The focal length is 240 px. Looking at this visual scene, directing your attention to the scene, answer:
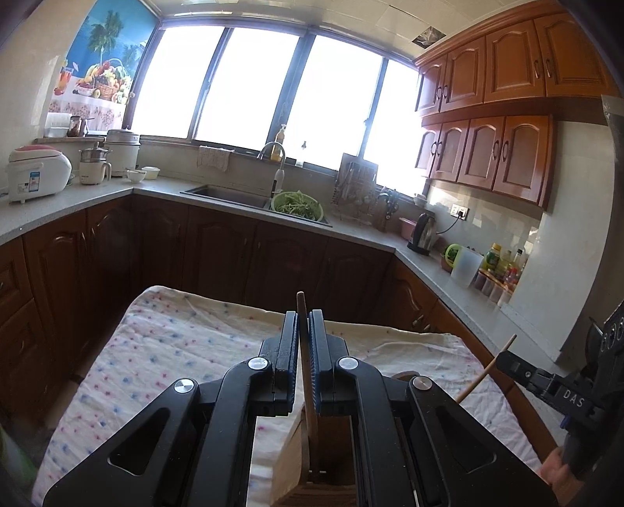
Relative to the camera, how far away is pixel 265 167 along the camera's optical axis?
1529mm

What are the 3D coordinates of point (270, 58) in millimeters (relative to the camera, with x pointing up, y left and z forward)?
(1553, 307, 1427)

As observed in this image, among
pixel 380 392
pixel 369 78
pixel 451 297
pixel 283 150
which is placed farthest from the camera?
pixel 369 78

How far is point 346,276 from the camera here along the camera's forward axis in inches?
49.76

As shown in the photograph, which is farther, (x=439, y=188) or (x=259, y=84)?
(x=439, y=188)

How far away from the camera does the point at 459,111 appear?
1020 millimetres

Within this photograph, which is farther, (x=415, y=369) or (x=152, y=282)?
(x=152, y=282)

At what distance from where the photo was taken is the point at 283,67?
4.821ft

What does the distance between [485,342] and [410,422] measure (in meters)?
0.702

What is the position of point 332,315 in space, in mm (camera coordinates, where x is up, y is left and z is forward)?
(-354, -117, 1342)

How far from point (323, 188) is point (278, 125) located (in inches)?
23.82

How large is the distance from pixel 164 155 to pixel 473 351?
80.66 inches

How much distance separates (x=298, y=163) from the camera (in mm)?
1615

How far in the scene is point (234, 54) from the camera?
4.509 feet

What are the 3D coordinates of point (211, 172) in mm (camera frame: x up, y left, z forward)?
(565, 687, 1497)

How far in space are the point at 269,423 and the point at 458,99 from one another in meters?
1.606

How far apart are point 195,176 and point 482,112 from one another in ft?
6.051

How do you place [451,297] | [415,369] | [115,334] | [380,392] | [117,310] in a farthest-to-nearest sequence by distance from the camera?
[117,310], [451,297], [415,369], [115,334], [380,392]

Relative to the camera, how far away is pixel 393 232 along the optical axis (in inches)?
63.64

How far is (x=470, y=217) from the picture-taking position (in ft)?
4.426

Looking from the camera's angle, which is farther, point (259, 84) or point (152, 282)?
point (259, 84)

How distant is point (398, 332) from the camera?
51.0cm

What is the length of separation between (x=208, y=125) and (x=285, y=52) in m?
0.863
